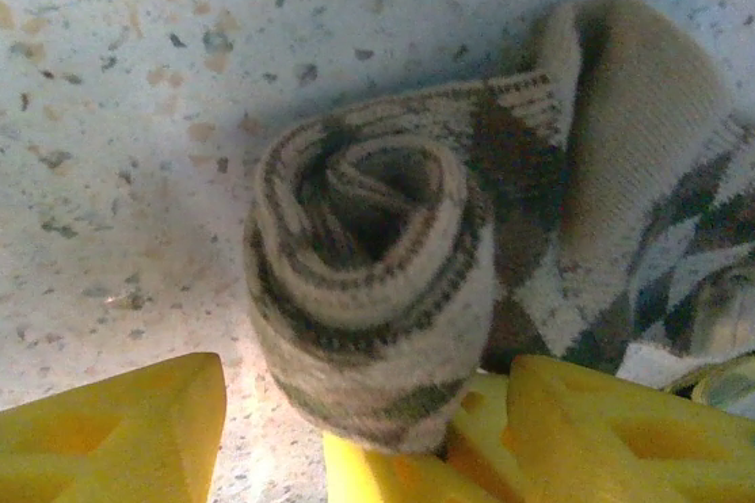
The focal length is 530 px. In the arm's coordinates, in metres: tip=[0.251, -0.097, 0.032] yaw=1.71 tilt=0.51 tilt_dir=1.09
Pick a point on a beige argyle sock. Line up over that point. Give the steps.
Beige argyle sock: pixel (629, 134)
Spot straight below the gripper: (364, 381)
Gap right in the picture: about 0.051 m
Gap up in the picture: about 0.034 m
Picture right, in the arm's axes = (cos(yaw), sin(yaw)) = (cos(1.71), sin(1.71)) = (-0.139, 0.990)
Picture up, in the arm's axes = (-sin(yaw), cos(yaw)) = (-0.990, -0.139)
Move = gap right * picture right + gap up * picture up = 0.051 * (-0.139, 0.990) + 0.034 * (-0.990, -0.139) = (-0.041, 0.046) m
Target = tip + move = (0.251, -0.097) + (-0.041, 0.046) = (0.210, -0.051) m
Length of the move = sqrt((-0.041)^2 + 0.046^2) = 0.062 m
Lined up before the move (within 0.02 m)? 0.062 >= 0.02, so no
